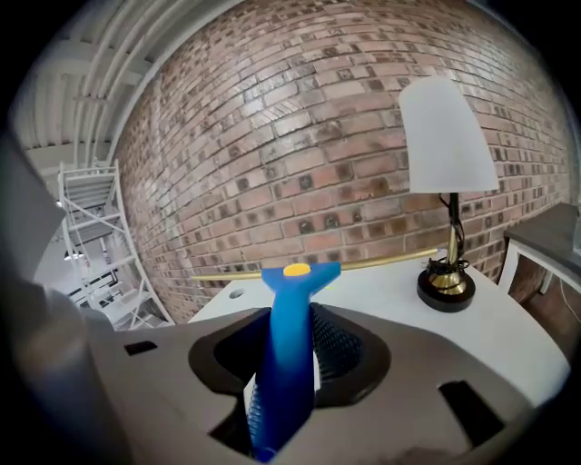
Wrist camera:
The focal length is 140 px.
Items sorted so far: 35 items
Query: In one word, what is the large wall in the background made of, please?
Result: Brick
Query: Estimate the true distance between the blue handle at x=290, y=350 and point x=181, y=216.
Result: I'd say 73.8 centimetres.
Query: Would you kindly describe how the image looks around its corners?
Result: The corners are dark and blurry, as if seen through a wide-angle lens.
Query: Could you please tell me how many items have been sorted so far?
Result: So far, 35 items have been sorted.
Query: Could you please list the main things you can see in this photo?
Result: I can see a lamp, a blue object with a yellow spot, a thin yellow rod, tables, a shelving unit and a brick wall.
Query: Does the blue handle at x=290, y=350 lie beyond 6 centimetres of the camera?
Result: Yes.
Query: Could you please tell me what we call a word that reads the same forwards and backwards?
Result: A palindrome
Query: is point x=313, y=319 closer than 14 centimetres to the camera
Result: Yes.
